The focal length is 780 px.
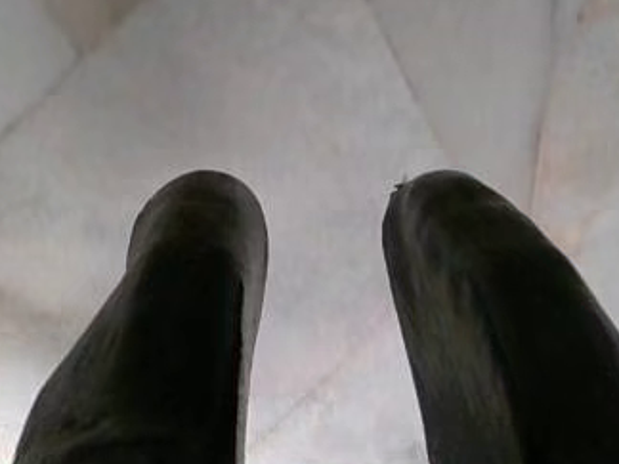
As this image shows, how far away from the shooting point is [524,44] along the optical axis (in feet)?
2.268

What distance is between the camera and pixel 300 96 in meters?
0.653

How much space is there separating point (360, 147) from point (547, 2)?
21.8 centimetres

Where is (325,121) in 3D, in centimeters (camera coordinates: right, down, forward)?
(1.3, -9.4, 65.7)

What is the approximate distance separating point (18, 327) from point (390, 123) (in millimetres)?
358

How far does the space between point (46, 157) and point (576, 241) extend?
472 mm

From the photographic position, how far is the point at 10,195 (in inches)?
24.13

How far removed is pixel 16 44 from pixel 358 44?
27.9 centimetres

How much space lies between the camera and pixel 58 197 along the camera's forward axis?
619 mm

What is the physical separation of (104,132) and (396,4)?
27.2 centimetres

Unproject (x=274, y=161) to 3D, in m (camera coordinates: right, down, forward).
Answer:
(-0.031, -0.059, 0.649)

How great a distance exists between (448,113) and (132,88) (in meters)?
0.270

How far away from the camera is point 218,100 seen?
640 mm

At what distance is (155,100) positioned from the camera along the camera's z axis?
63.0cm

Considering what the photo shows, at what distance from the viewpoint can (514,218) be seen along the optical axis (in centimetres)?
10.5

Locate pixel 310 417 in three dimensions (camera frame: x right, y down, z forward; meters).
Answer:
(0.000, 0.164, 0.664)

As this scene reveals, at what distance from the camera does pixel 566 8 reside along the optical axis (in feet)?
2.296

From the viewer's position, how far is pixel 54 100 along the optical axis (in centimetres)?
61.6
